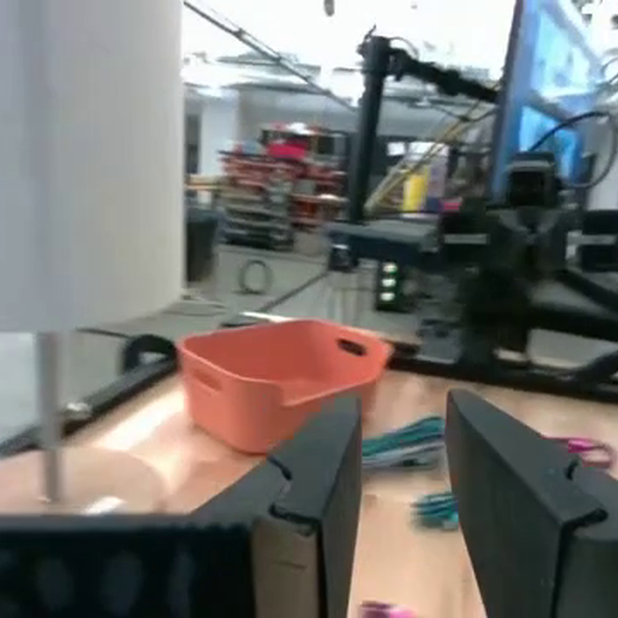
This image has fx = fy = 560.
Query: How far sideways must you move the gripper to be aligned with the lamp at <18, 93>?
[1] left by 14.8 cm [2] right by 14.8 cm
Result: [1] left by 14.8 cm
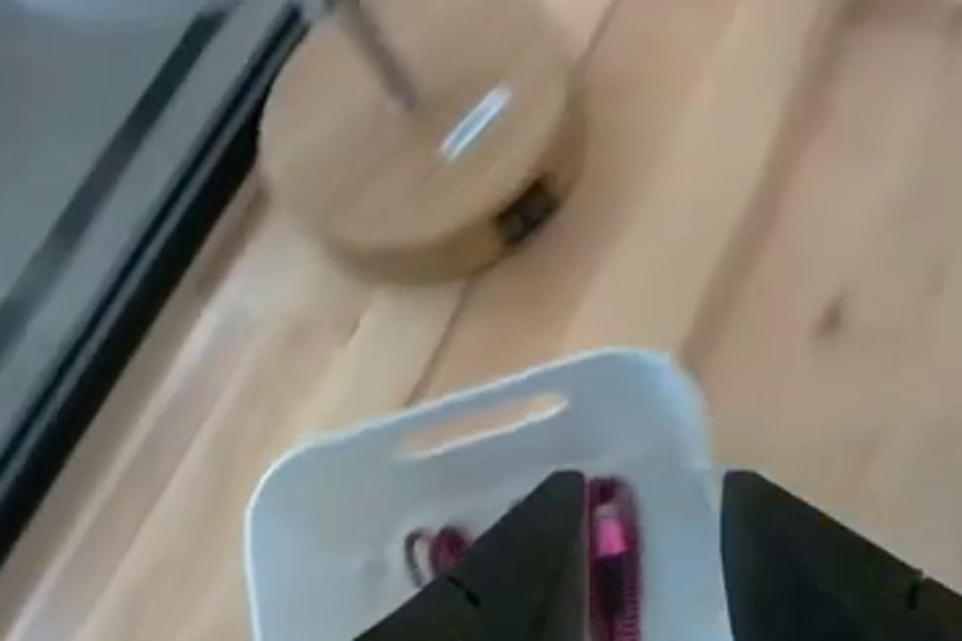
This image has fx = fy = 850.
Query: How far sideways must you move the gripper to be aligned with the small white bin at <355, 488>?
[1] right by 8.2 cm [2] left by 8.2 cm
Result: [2] left by 8.2 cm
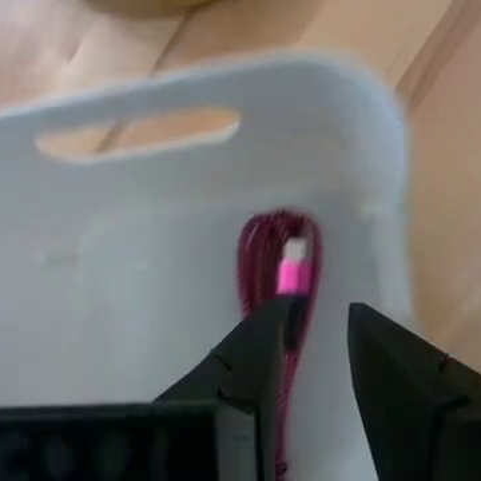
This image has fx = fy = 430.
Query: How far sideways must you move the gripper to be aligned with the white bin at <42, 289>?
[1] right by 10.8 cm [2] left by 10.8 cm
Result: [2] left by 10.8 cm
